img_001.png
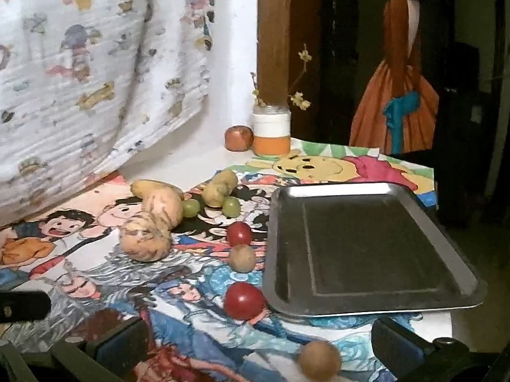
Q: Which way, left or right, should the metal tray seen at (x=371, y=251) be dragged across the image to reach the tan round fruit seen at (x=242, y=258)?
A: left
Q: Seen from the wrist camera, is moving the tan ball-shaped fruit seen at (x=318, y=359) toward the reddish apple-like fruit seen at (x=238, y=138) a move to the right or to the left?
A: left
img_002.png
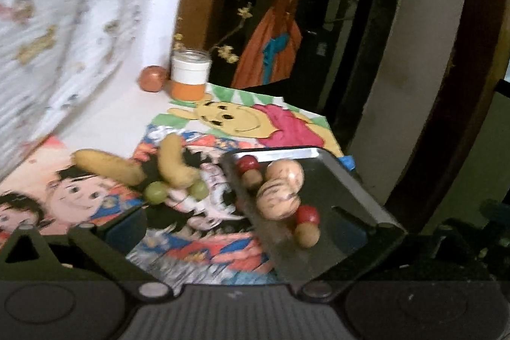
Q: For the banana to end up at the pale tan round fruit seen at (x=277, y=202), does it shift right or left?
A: right
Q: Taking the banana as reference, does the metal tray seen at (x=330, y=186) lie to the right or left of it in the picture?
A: right
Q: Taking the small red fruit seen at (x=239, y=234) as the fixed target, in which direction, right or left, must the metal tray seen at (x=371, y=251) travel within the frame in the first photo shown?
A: left
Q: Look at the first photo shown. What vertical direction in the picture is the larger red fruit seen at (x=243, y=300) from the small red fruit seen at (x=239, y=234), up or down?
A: down
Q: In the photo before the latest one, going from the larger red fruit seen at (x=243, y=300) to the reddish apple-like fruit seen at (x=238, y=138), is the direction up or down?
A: up
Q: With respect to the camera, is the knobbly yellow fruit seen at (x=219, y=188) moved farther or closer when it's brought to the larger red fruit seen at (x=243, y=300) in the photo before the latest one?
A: closer
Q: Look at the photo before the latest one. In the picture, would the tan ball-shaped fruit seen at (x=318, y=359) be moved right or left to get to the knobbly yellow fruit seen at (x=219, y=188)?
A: left
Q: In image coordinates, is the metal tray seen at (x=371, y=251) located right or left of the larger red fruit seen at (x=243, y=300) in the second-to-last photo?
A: right
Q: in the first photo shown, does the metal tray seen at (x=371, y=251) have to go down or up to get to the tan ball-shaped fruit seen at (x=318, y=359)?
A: down
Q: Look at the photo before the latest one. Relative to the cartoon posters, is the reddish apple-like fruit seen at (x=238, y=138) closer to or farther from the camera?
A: farther
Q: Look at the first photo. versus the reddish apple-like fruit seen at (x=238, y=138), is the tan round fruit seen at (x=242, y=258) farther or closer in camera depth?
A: closer
